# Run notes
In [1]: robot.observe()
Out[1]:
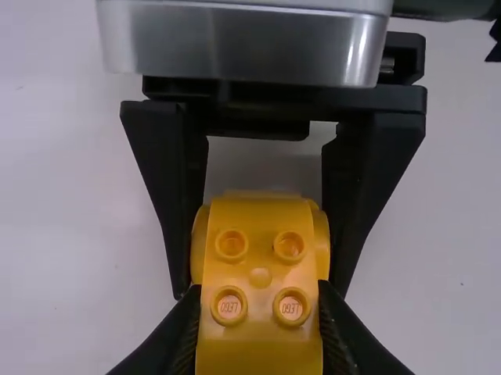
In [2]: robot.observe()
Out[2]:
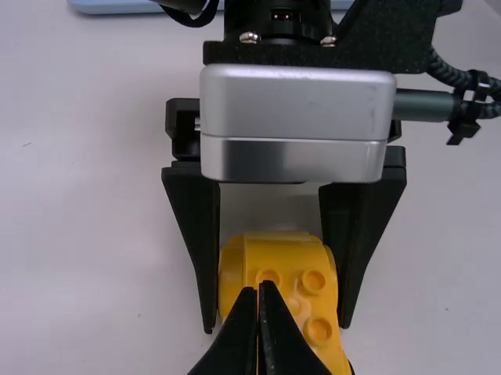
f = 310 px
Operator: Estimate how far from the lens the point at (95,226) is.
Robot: 18.8 centimetres
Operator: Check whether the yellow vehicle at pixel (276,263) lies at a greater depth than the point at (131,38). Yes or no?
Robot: no
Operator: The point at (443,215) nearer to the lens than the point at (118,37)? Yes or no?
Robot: yes
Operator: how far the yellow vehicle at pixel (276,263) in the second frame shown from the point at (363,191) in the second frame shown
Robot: 4.5 centimetres
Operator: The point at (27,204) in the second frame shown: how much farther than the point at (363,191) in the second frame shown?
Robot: 7.3 centimetres
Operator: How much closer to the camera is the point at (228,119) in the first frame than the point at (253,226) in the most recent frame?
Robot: 6.3 centimetres
